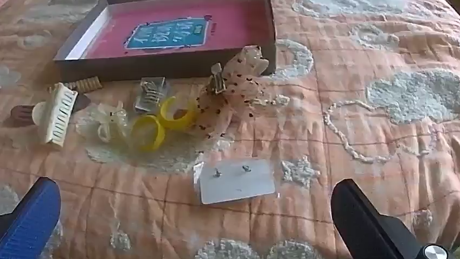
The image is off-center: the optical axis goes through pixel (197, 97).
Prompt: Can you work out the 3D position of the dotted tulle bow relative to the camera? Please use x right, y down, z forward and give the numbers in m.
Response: (0.039, -0.002, 0.311)

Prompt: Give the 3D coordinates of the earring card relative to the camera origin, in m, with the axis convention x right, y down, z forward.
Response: (0.036, 0.082, 0.284)

